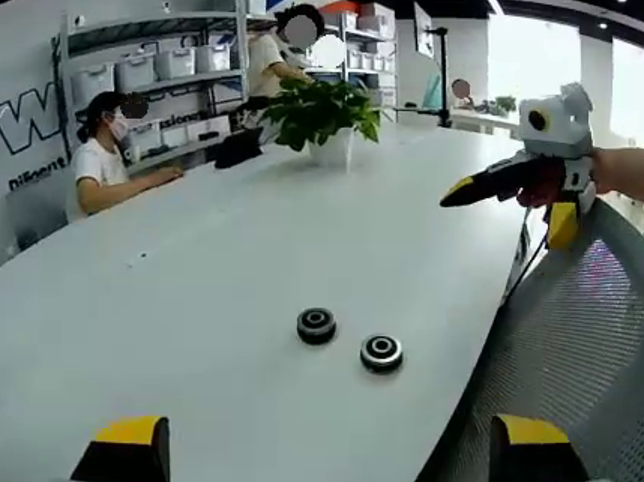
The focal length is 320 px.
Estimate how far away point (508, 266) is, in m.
0.45
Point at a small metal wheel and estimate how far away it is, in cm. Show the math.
Location: (315, 323)
Opposite edges: (297, 326), (335, 326)
Span in the image = 335 - 297 = 38 px
Physical span ~ 4.1 cm
Distance from the camera = focal length * physical span / span in the image = 320 * 4.1 / 38 = 34.5 cm
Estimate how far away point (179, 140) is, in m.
2.14
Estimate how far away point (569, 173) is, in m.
0.26
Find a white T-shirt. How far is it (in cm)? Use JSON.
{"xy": [93, 159], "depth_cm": 92.1}
